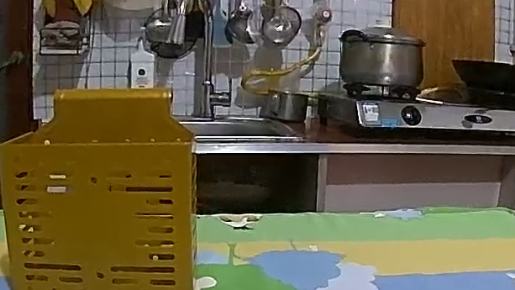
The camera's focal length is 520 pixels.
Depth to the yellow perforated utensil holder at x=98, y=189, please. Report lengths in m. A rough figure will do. About 0.4 m
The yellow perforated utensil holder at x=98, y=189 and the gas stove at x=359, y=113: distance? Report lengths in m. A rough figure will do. About 1.0 m
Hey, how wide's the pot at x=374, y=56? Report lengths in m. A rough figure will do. About 0.2 m
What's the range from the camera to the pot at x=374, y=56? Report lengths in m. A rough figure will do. About 1.4 m
